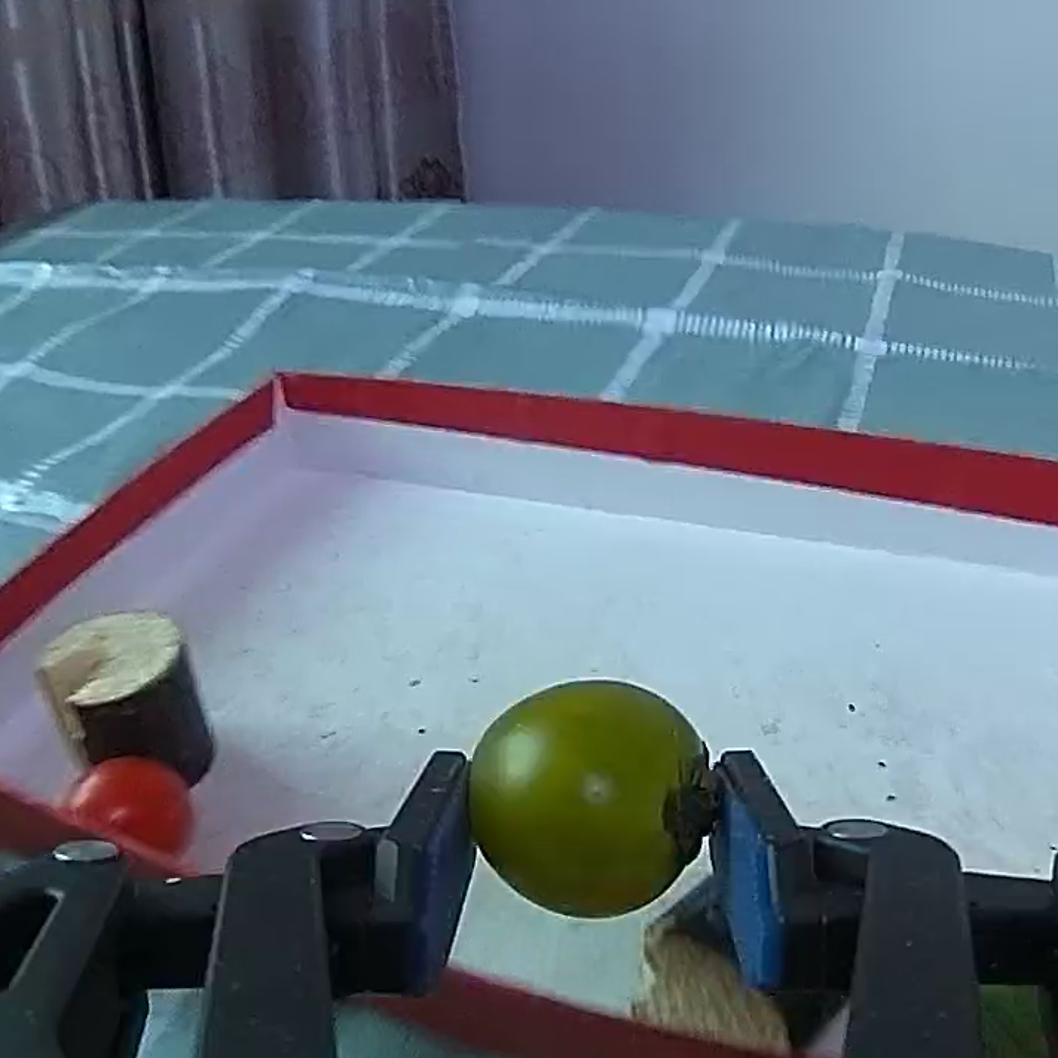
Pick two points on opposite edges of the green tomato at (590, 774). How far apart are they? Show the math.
True size: about 3.0 cm
Edge pixels: (590, 681), (590, 920)
Apparent size = 920 - 681 = 239 px
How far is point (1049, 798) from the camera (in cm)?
23.0
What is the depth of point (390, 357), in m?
0.454
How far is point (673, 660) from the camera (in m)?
0.277
